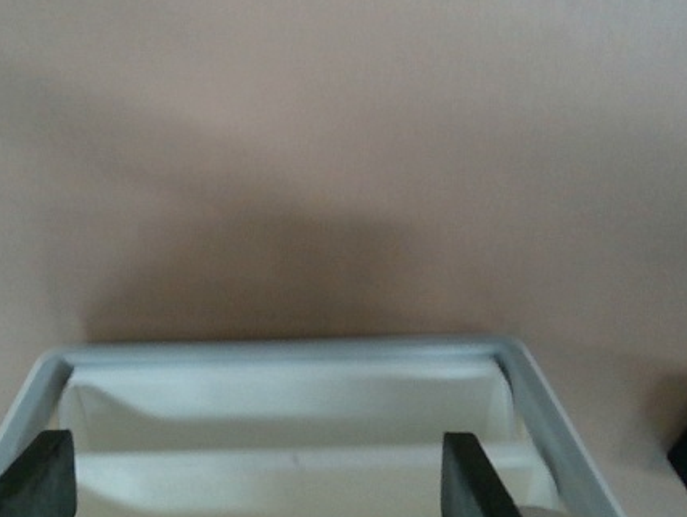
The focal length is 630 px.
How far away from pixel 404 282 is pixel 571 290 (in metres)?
0.097

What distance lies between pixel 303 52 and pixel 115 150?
0.363 ft

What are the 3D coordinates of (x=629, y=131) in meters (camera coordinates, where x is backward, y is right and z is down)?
(-0.325, 0.145, -0.065)

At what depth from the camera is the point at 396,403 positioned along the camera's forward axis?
37.3cm

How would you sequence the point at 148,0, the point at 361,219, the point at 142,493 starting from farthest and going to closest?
the point at 361,219
the point at 142,493
the point at 148,0

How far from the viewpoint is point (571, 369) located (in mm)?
398

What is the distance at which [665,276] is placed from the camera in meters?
0.369

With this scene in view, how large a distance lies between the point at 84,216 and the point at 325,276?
13.9cm

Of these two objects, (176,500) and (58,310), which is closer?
(176,500)

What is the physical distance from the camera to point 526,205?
34.3 cm

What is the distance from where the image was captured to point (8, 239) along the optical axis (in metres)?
0.338

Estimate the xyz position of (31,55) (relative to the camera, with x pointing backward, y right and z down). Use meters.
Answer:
(-0.291, -0.154, -0.100)

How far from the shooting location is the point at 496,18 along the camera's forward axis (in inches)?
11.61

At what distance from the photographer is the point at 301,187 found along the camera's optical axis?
332mm

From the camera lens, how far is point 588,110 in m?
0.319

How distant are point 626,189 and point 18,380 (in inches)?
14.92

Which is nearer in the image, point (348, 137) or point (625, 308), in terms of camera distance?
point (348, 137)

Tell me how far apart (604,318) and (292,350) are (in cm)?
18.5

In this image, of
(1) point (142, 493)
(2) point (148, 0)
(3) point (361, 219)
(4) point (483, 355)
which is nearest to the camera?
(2) point (148, 0)

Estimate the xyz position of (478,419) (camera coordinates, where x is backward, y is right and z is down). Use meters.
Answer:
(-0.377, 0.079, 0.094)

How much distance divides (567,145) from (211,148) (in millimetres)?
184

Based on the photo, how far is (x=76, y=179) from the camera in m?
0.323

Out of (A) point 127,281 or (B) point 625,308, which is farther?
(B) point 625,308
